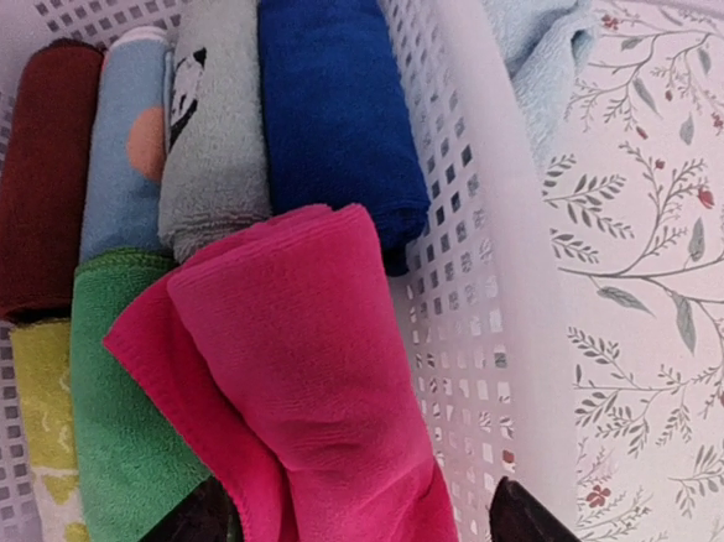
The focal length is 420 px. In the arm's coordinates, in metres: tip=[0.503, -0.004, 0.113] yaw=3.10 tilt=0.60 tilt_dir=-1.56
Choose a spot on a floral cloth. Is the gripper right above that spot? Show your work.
Floral cloth: pixel (651, 182)
Where the gripper would land: (360, 496)
Error right in the image ≈ 0.178 m
Error up in the image ≈ 0.134 m
Image right, in the arm's axes = (cos(yaw), sin(yaw)) = (cos(3.10), sin(3.10)) = (-0.999, 0.042)
Image up, in the arm's axes = (-sin(yaw), cos(yaw)) = (-0.042, -0.999)
Move = error right × image right + error up × image up = 0.178 × (-0.999, 0.042) + 0.134 × (-0.042, -0.999) = (-0.183, -0.126) m
New position = tip + move = (0.503, -0.004) + (-0.183, -0.126) = (0.320, -0.130) m
Distance to move = √((-0.183)² + (-0.126)²) = 0.222 m
Lined up (within 0.02 m)? 0.222 ≥ 0.02, so no
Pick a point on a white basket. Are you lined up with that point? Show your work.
White basket: pixel (491, 384)
Where the gripper would land: (360, 496)
Error right in the image ≈ 0.039 m
Error up in the image ≈ 0.027 m
Image right, in the arm's axes = (cos(yaw), sin(yaw)) = (cos(3.10), sin(3.10)) = (-0.999, 0.042)
Image up, in the arm's axes = (-sin(yaw), cos(yaw)) = (-0.042, -0.999)
Move = error right × image right + error up × image up = 0.039 × (-0.999, 0.042) + 0.027 × (-0.042, -0.999) = (-0.040, -0.025) m
New position = tip + move = (0.503, -0.004) + (-0.040, -0.025) = (0.463, -0.029) m
Distance to move = √((-0.040)² + (-0.025)²) = 0.047 m
Lined up (within 0.02 m)? 0.047 ≥ 0.02, so no
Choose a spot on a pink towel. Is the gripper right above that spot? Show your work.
Pink towel: pixel (285, 309)
Where the gripper would land: (360, 496)
Error right in the image ≈ -0.017 m
Error up in the image ≈ 0.047 m
Image right, in the arm's axes = (cos(yaw), sin(yaw)) = (cos(3.10), sin(3.10)) = (-0.999, 0.042)
Image up, in the arm's axes = (-sin(yaw), cos(yaw)) = (-0.042, -0.999)
Move = error right × image right + error up × image up = -0.017 × (-0.999, 0.042) + 0.047 × (-0.042, -0.999) = (0.015, -0.048) m
New position = tip + move = (0.503, -0.004) + (0.015, -0.048) = (0.518, -0.052) m
Distance to move = √(0.015² + (-0.048)²) = 0.050 m
Lined up (within 0.02 m)? 0.050 ≥ 0.02, so no
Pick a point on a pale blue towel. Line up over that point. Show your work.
Pale blue towel: pixel (547, 36)
Where the gripper would land: (360, 496)
Error right in the image ≈ 0.087 m
Error up in the image ≈ 0.176 m
Image right, in the arm's axes = (cos(yaw), sin(yaw)) = (cos(3.10), sin(3.10)) = (-0.999, 0.042)
Image up, in the arm's axes = (-sin(yaw), cos(yaw)) = (-0.042, -0.999)
Move = error right × image right + error up × image up = 0.087 × (-0.999, 0.042) + 0.176 × (-0.042, -0.999) = (-0.094, -0.172) m
New position = tip + move = (0.503, -0.004) + (-0.094, -0.172) = (0.409, -0.176) m
Distance to move = √((-0.094)² + (-0.172)²) = 0.196 m
Lined up already (within 0.02 m)? 0.196 ≥ 0.02, so no
